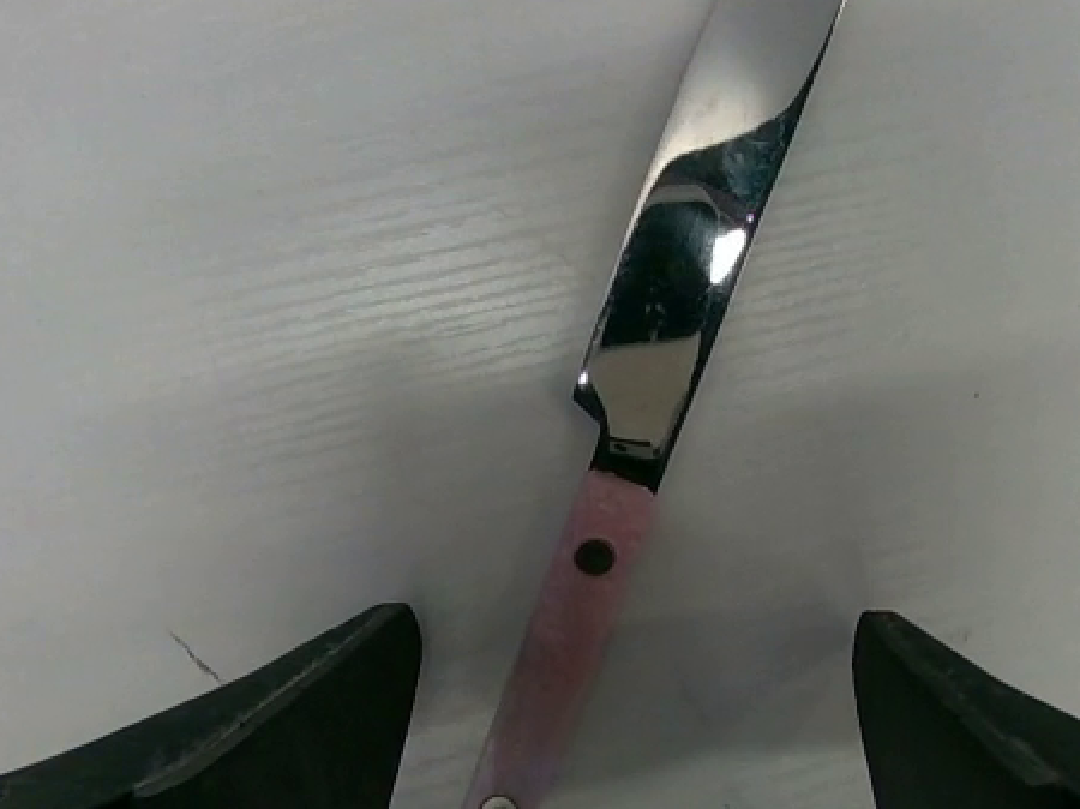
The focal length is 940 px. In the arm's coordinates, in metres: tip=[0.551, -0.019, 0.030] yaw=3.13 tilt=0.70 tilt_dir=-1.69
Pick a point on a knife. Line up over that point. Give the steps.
Knife: at (675, 339)
Spot straight below the gripper: (634, 626)
Offset right in the image ≈ 0.006 m
Offset up in the image ≈ 0.045 m
Image right, in the arm's axes = (cos(yaw), sin(yaw)) = (cos(3.13), sin(3.13)) = (-1.000, 0.012)
Image up, in the arm's axes = (-sin(yaw), cos(yaw)) = (-0.012, -1.000)
Move = offset right × image right + offset up × image up = 0.006 × (-1.000, 0.012) + 0.045 × (-0.012, -1.000) = (-0.007, -0.045) m
New position = tip + move = (0.551, -0.019) + (-0.007, -0.045) = (0.544, -0.064) m
Distance to move = √((-0.007)² + (-0.045)²) = 0.046 m
Lined up to begin with (within 0.02 m)? 0.046 ≥ 0.02, so no
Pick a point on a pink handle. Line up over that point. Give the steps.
Pink handle: at (531, 738)
Spot straight below the gripper: (634, 626)
Offset right in the image ≈ -0.017 m
Offset up in the image ≈ -0.018 m
Image right, in the arm's axes = (cos(yaw), sin(yaw)) = (cos(3.13), sin(3.13)) = (-1.000, 0.012)
Image up, in the arm's axes = (-sin(yaw), cos(yaw)) = (-0.012, -1.000)
Move = offset right × image right + offset up × image up = -0.017 × (-1.000, 0.012) + (-0.018) × (-0.012, -1.000) = (0.017, 0.018) m
New position = tip + move = (0.551, -0.019) + (0.017, 0.018) = (0.568, -0.001) m
Distance to move = √(0.017² + 0.018²) = 0.025 m
Lined up to begin with (within 0.02 m)? 0.025 ≥ 0.02, so no
